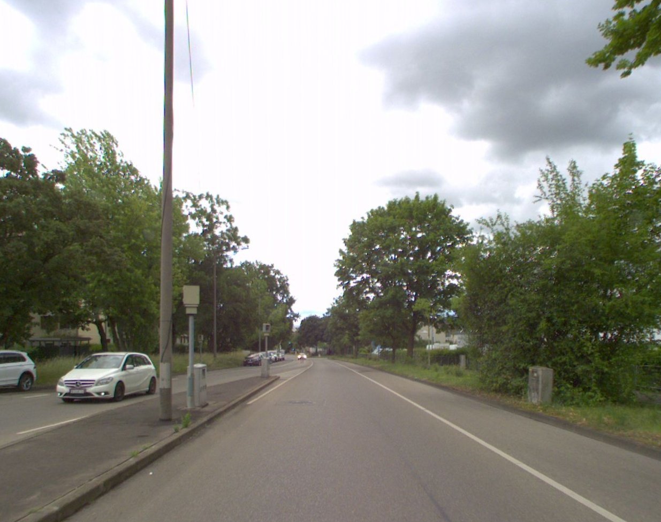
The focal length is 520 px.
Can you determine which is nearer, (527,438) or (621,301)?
(527,438)

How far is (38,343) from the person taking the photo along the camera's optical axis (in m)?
46.2

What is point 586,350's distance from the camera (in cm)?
1266

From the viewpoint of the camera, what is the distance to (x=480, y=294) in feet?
52.6

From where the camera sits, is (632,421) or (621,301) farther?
(621,301)

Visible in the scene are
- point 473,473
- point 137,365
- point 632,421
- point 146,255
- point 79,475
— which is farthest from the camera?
point 146,255

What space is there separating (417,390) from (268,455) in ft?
41.0

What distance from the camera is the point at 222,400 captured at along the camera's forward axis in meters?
14.0

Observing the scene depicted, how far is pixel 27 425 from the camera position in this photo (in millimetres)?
10218

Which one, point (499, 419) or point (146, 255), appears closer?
point (499, 419)

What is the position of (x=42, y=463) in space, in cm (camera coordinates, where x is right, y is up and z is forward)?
(-359, -248, 611)

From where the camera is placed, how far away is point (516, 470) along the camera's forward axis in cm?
632

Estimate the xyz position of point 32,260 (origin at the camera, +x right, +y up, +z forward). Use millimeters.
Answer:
(-13385, -51, 23480)

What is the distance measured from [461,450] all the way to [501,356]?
7.53 metres

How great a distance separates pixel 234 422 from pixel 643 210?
40.3 feet

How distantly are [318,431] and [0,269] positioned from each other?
1904cm

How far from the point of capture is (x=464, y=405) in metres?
13.6

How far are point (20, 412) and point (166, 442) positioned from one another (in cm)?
740

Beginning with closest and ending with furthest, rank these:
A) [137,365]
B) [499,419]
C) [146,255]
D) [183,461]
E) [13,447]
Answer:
[183,461], [13,447], [499,419], [137,365], [146,255]

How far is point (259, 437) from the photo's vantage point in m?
8.81

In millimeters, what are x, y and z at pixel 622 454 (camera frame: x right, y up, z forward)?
(4231, -2761, 7195)

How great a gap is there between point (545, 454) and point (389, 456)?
2.24 m

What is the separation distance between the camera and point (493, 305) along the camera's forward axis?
15038 mm
